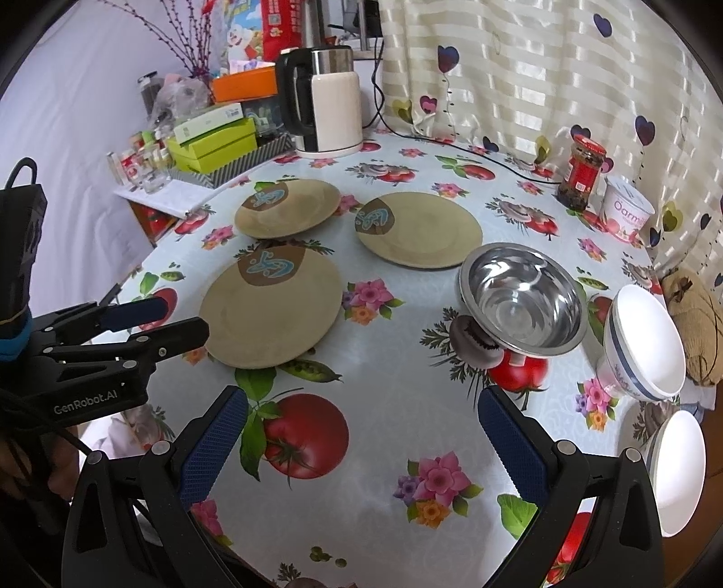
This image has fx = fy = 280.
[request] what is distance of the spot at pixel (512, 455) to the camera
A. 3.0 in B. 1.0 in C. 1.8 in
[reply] A
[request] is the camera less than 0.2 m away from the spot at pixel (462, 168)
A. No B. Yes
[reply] A
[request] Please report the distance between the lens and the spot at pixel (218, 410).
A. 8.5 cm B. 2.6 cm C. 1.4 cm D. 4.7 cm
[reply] A
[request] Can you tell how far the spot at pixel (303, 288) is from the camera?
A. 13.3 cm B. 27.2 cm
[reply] B
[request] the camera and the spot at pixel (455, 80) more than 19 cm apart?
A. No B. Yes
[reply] B
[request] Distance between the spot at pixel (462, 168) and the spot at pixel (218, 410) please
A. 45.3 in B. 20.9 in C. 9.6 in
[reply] B
